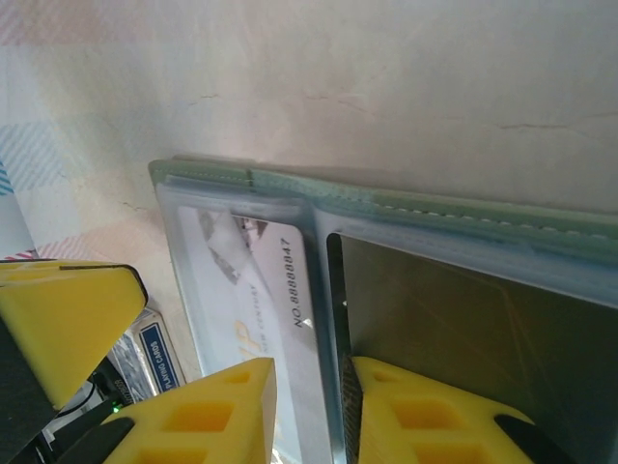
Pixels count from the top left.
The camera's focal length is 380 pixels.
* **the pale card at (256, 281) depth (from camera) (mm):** 106
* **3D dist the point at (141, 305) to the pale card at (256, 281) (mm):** 47
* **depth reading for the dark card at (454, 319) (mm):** 70
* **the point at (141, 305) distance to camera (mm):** 126
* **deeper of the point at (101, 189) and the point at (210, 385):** point at (101, 189)
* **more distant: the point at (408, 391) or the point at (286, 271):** point at (286, 271)
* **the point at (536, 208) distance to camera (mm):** 60
